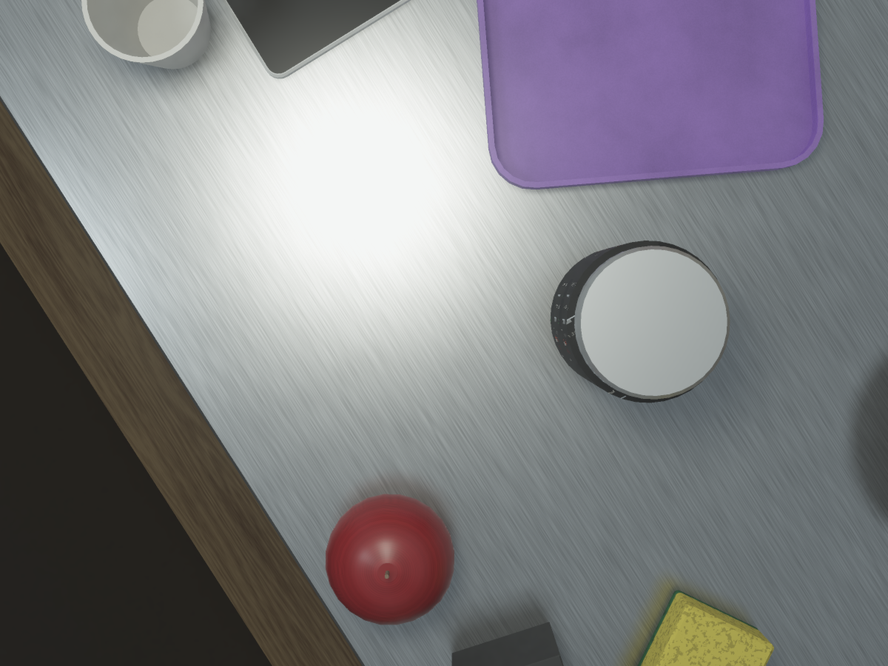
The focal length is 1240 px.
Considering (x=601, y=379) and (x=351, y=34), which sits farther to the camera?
(x=351, y=34)

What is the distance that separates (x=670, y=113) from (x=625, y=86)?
3.3 centimetres

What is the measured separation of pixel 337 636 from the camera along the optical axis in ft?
5.511

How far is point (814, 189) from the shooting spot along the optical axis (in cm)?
78.7

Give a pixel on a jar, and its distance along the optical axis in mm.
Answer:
(641, 320), 661 mm

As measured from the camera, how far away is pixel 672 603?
0.786 metres

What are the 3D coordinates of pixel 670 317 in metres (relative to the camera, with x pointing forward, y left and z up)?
(0.661, -0.120, 0.008)

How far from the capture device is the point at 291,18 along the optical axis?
0.774m

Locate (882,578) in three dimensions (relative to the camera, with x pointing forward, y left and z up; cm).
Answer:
(79.5, -28.1, -15.7)

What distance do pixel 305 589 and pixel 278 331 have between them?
3.142 ft

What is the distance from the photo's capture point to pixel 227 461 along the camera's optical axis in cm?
167.2

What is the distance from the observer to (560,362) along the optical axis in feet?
2.592

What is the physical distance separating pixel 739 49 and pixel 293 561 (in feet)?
3.581

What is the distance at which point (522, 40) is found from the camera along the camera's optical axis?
0.780 metres

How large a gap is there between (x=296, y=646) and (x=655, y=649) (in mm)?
990

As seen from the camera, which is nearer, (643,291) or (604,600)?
(643,291)

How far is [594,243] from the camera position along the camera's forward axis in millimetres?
788

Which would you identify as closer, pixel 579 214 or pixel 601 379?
pixel 601 379
